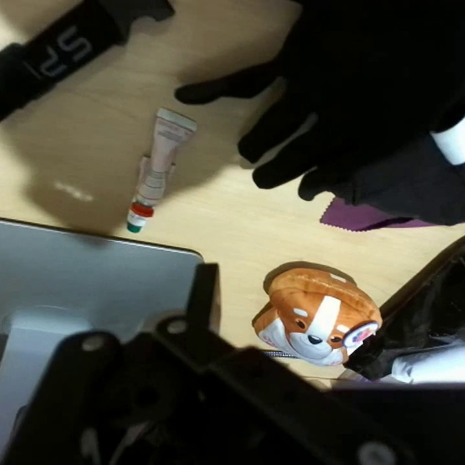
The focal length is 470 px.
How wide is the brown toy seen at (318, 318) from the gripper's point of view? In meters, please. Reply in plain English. The brown toy seen at (318, 318) measures 0.109 meters across.
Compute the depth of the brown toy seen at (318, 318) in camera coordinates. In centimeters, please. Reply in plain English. In camera coordinates, the brown toy seen at (318, 318) has a depth of 44.3 centimeters.
